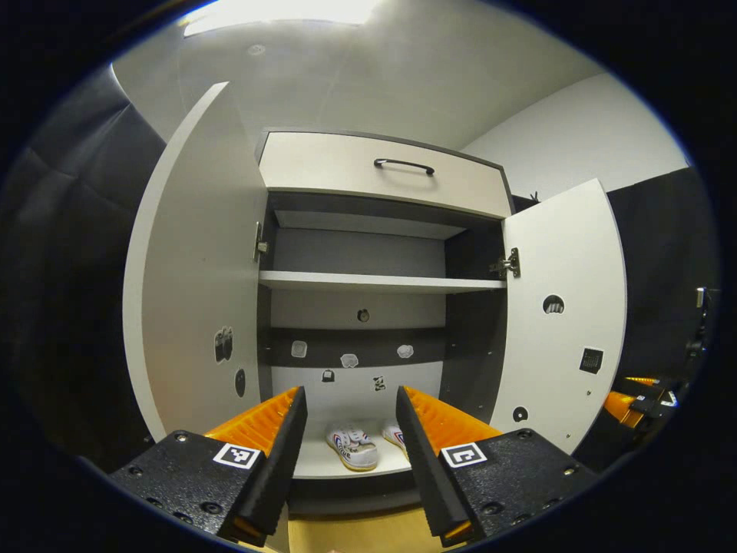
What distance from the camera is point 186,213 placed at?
11.4 centimetres

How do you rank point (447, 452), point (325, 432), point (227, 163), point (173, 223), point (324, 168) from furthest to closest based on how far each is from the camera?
1. point (325, 432)
2. point (324, 168)
3. point (227, 163)
4. point (173, 223)
5. point (447, 452)

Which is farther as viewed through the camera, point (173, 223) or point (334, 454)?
point (334, 454)

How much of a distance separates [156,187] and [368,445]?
0.559 meters

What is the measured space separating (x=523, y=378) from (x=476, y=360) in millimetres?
162

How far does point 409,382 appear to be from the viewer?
2.051 ft

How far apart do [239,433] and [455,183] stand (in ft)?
1.651

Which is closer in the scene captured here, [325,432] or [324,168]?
[324,168]

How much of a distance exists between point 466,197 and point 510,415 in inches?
19.34

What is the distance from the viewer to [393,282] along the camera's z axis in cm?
39.5

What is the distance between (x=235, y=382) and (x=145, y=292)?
0.552ft

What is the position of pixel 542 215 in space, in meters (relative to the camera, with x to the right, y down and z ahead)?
(0.309, -0.122, 0.341)

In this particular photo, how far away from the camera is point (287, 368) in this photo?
1.821 ft

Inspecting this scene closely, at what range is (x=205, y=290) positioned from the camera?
0.149 m

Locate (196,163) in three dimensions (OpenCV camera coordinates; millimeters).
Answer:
(-108, -84, 113)

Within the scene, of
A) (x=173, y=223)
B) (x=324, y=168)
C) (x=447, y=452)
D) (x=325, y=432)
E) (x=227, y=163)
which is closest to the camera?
(x=447, y=452)

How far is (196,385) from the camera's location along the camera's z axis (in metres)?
0.116

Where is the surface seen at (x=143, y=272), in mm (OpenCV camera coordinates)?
(-101, -3, 76)

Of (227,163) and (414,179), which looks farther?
(414,179)

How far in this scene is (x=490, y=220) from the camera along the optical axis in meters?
0.448

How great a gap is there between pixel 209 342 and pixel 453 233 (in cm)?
60.4

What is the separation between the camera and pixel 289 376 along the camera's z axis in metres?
0.553

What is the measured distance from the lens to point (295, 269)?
0.583 metres
